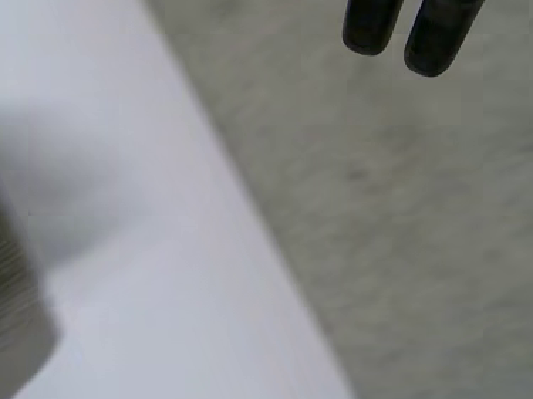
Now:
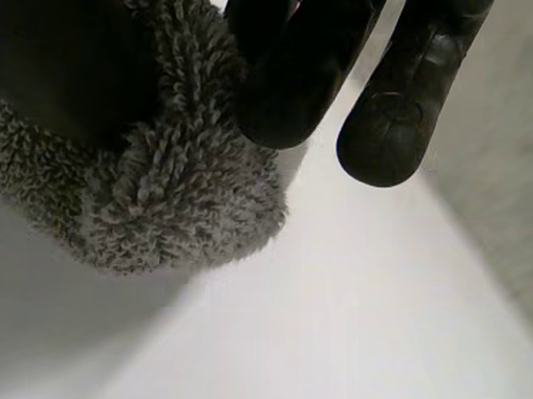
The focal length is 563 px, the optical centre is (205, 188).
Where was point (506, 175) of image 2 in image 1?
[331, 199]
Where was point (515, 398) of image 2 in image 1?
out of view
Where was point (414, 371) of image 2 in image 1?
out of view
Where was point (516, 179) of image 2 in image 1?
[340, 205]
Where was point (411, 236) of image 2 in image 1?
[198, 258]
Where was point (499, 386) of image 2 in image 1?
out of view
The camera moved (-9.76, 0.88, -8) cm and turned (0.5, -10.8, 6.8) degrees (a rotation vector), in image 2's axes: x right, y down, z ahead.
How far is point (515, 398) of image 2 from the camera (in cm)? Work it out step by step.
In image 1: out of view, so can't triangulate
Depth by eye: about 44.9 cm
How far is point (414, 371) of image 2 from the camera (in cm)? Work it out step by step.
In image 1: out of view, so can't triangulate
Depth by eye: about 32.8 cm
